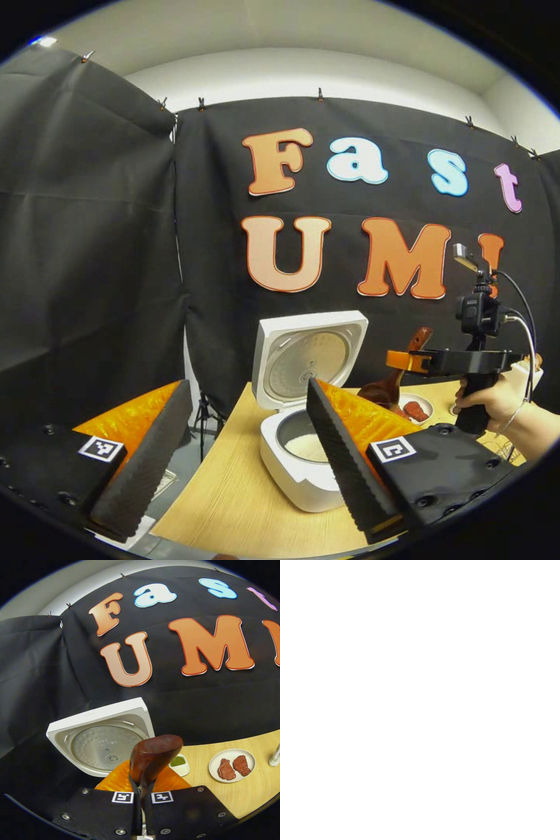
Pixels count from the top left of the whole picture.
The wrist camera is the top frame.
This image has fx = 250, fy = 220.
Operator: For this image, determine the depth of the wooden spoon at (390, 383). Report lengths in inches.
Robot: approx. 11.8 inches
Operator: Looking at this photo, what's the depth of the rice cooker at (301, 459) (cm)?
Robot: approx. 34.2 centimetres
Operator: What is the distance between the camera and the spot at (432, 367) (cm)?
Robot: approx. 20.1 centimetres
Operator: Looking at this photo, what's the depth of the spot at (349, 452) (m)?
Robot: approx. 0.073 metres
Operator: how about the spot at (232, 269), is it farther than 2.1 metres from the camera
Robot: no
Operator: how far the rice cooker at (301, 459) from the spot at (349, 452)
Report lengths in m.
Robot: approx. 0.400 metres
